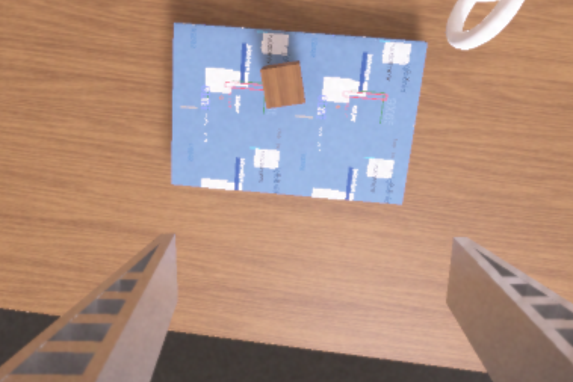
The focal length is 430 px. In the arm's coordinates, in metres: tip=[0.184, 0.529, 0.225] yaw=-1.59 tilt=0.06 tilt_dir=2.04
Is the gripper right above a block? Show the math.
Block: at (283, 85)
Going straight down, the gripper lands at: (302, 105)
Offset right in the image ≈ -0.013 m
Offset up in the image ≈ 0.018 m
Image right, in the arm's axes = (cos(yaw), sin(yaw)) = (cos(-1.59), sin(-1.59)) = (-0.019, -1.000)
Image up, in the arm's axes = (-sin(yaw), cos(yaw)) = (1.000, -0.019)
Move = offset right · image right + offset up · image up = -0.013 · (-0.019, -1.000) + 0.018 · (1.000, -0.019) = (0.018, 0.013) m
Target = tip + move = (0.184, 0.529) + (0.018, 0.013) = (0.202, 0.542) m
Length of the move = √(0.018² + 0.013²) = 0.022 m
Lined up (within 0.02 m)? 0.022 ≥ 0.02, so no
